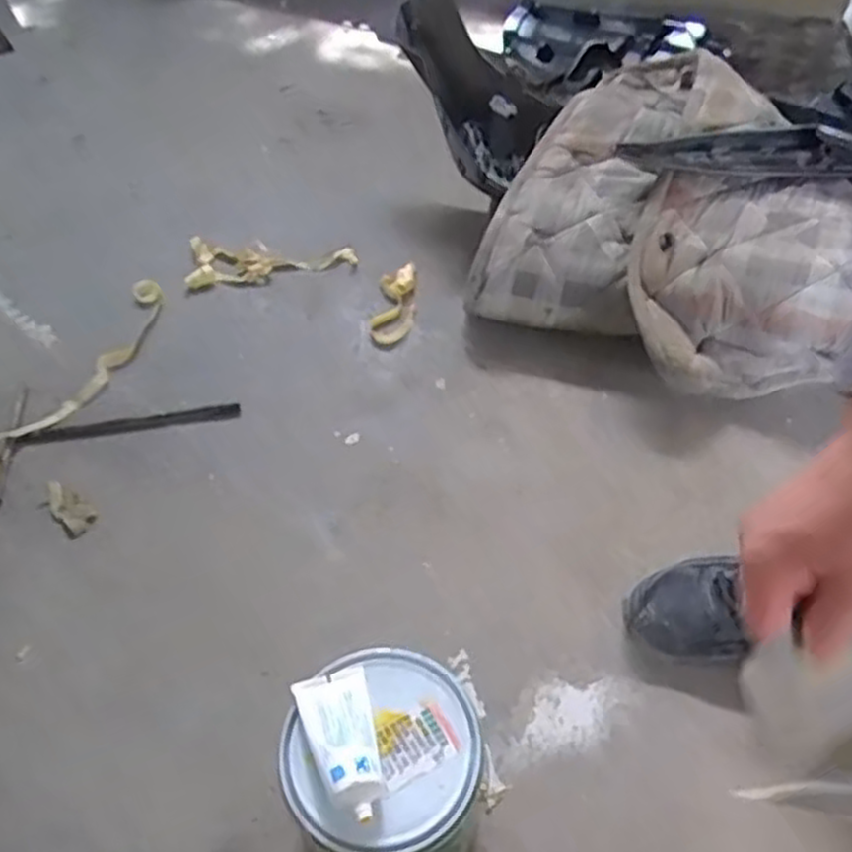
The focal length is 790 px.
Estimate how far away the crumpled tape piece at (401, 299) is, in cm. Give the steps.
Endpoints: (407, 263), (384, 348)
Real size: about 13.2 cm
Size in the image = sqrt((407 - 384)^2 + (348 - 263)^2) = 88 px
Distance from the camera = focal length * real size / size in the image = 790 * 13.2 / 88 = 118.5 cm
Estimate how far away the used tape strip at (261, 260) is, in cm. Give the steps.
Endpoints: (192, 254), (357, 265)
Real size: about 26.2 cm
Size in the image = sqrt((357 - 192)^2 + (265 - 254)^2) = 165 px
Distance from the camera = focal length * real size / size in the image = 790 * 26.2 / 165 = 125.4 cm
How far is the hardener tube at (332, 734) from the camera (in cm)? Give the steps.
Endpoints: (322, 675), (369, 820)
Real size: about 11.6 cm
Size in the image = sqrt((369 - 322)^2 + (820 - 675)^2) = 152 px
Distance from the camera = focal length * real size / size in the image = 790 * 11.6 / 152 = 60.3 cm
